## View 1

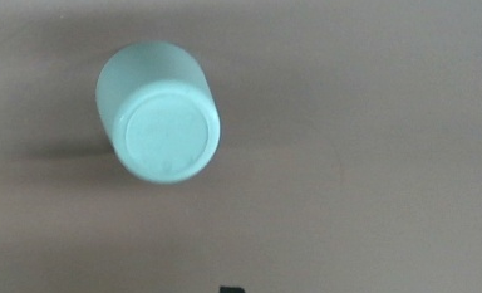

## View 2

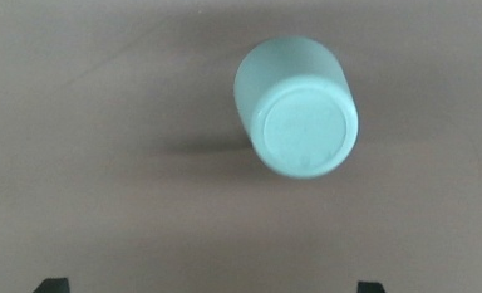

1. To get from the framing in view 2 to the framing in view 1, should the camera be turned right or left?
right
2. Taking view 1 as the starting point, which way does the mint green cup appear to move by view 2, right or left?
right
